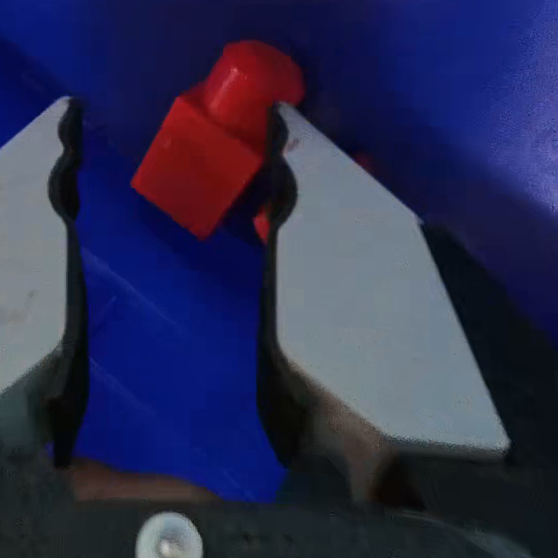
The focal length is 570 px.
Which of the surface at (494, 263) and the small red one-stud brick @ (195, 171) is at the greater distance from the camera? Answer: surface at (494, 263)
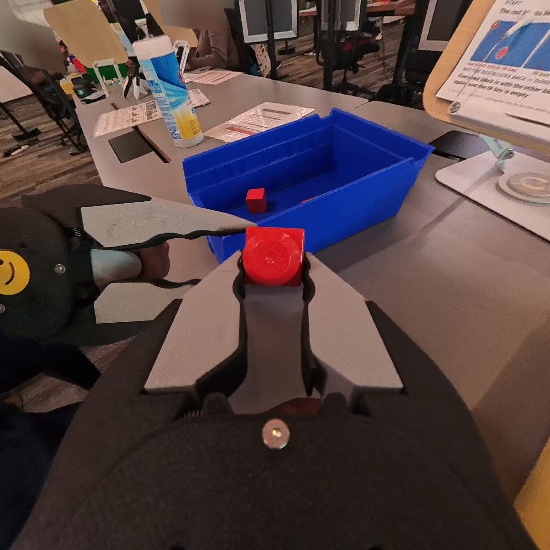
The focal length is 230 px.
Which of the blue box @ (342, 220) and the small red cube @ (255, 200) is at the greater distance from the camera? Answer: small red cube
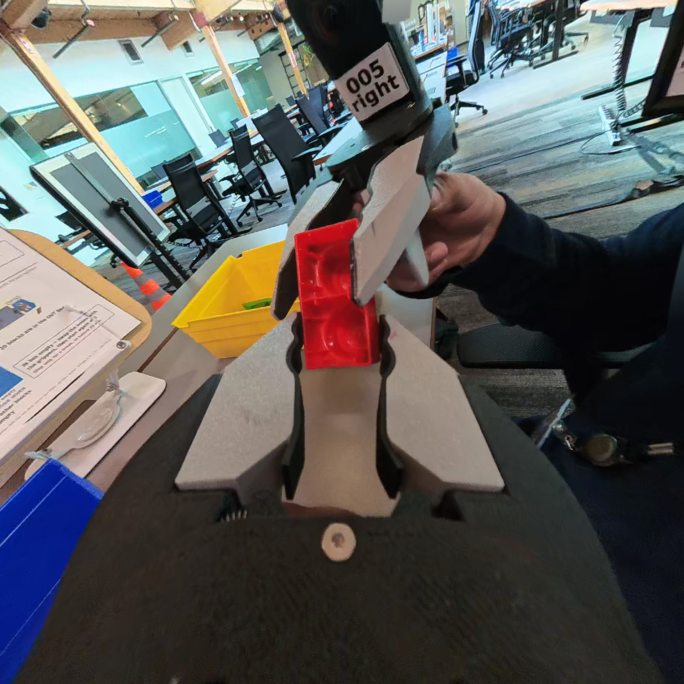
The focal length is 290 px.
Which of the surface at (549, 272) and the yellow box @ (218, 318) is at the greater distance from the camera? Answer: yellow box @ (218, 318)
